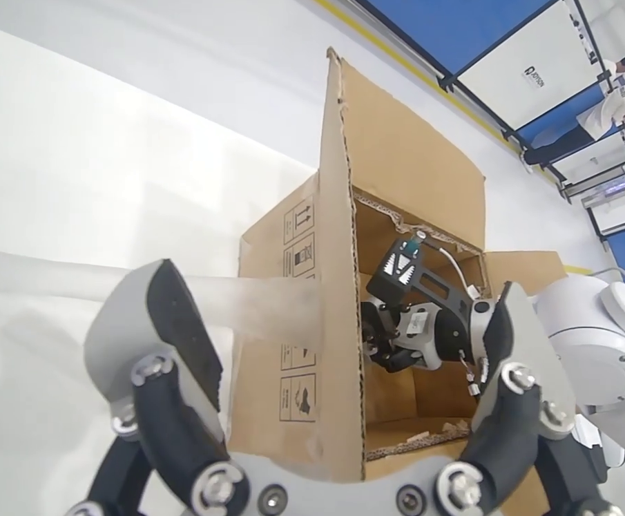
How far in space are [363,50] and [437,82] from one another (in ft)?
3.23

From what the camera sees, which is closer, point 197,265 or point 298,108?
point 197,265

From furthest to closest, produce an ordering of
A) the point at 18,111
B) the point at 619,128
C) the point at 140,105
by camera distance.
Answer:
the point at 619,128, the point at 140,105, the point at 18,111

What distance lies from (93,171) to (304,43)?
1.80 meters

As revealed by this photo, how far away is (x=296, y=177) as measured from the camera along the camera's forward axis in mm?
508

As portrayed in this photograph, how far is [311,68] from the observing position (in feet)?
5.74

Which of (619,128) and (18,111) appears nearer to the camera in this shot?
(18,111)

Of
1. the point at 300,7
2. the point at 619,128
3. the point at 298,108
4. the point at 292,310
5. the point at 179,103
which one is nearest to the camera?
the point at 292,310

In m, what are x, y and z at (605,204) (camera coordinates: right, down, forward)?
(5.183, -0.963, 5.292)

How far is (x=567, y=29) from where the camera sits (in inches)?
93.88

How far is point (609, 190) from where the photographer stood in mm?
4858

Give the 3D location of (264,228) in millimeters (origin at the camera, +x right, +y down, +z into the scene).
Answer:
(-50, -31, 361)

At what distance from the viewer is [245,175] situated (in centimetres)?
45.4

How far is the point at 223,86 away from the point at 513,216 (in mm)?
2777

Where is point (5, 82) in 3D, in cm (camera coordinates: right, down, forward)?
(-28.8, -16.4, 31.7)

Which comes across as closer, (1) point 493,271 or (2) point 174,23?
(1) point 493,271

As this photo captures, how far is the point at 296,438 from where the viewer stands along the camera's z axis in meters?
0.24

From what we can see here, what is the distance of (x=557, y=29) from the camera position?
238.0 centimetres

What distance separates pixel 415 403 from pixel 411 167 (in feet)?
1.16

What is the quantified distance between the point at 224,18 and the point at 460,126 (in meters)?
2.18

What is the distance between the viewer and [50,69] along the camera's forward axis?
34.6cm

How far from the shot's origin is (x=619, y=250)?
5.22m

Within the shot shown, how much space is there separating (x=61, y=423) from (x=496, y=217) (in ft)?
9.97
